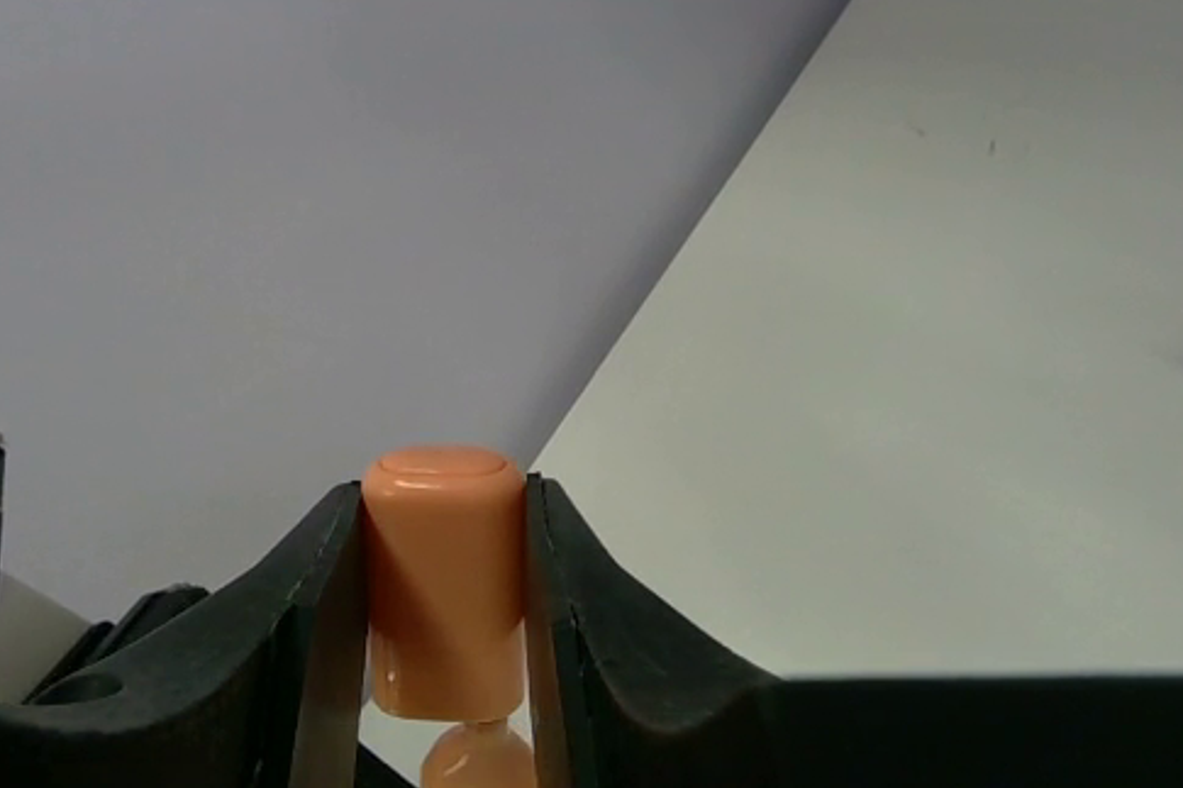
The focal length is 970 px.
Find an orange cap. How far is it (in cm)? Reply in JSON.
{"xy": [442, 506], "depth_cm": 13.5}
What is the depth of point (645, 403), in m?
0.606
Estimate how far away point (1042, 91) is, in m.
0.491
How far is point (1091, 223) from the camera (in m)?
0.434
